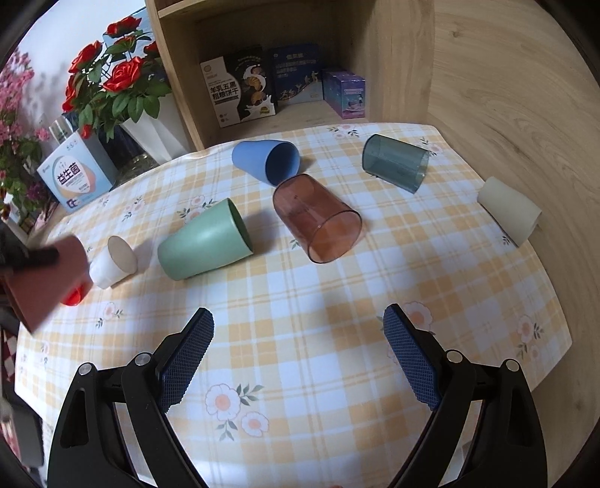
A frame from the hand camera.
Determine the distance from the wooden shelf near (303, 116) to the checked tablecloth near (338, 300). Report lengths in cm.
54.2 cm
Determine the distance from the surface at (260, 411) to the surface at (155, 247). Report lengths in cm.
27.8 cm
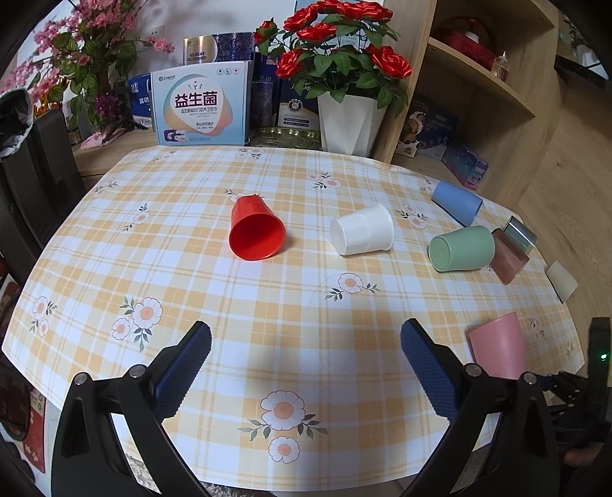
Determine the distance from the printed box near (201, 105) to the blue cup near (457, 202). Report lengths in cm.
64.2 cm
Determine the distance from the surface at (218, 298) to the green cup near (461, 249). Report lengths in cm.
32.4 cm
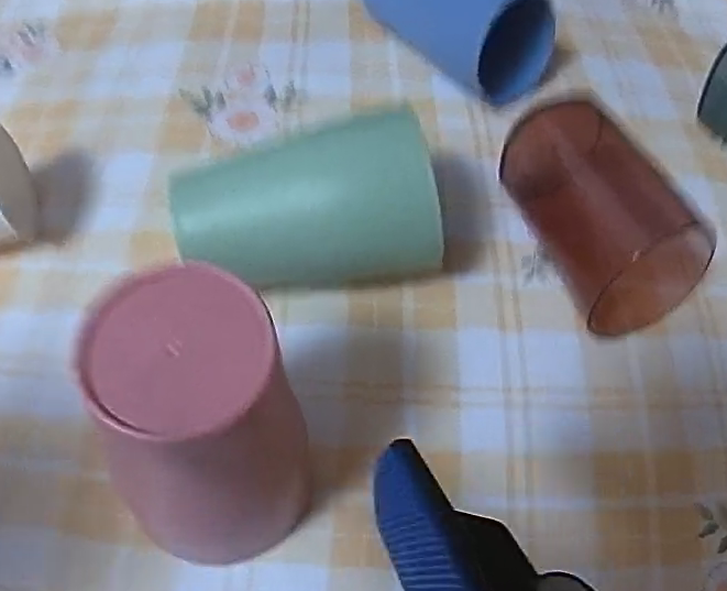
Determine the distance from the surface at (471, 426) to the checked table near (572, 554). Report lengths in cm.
6.7 cm
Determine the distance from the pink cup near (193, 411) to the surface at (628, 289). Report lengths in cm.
21.1 cm
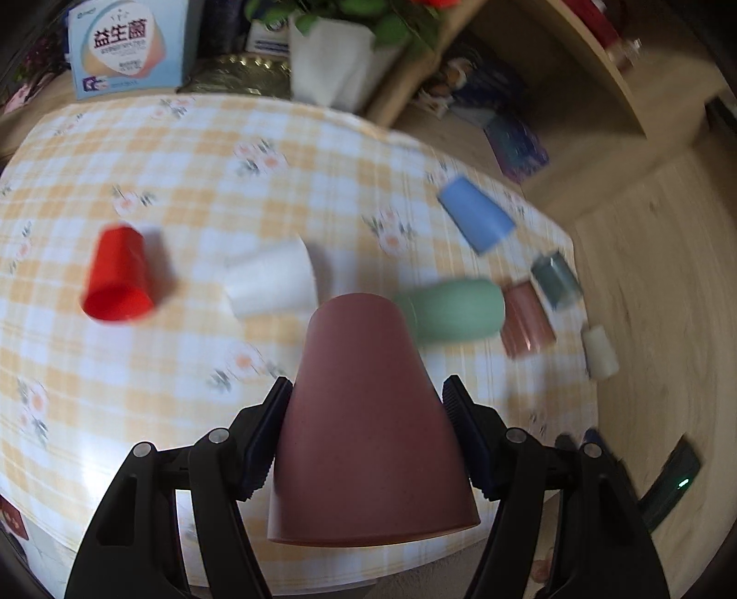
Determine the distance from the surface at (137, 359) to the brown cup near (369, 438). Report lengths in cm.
22.1 cm
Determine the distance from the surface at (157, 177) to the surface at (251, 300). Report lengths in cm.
20.4 cm
